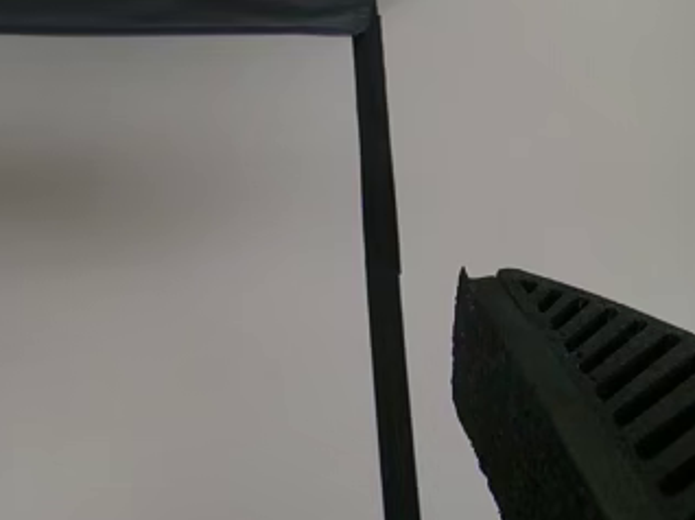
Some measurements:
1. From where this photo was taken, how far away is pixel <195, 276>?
45.9cm
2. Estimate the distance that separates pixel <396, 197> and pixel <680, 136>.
18.6cm
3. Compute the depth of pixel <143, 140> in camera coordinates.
48.7cm
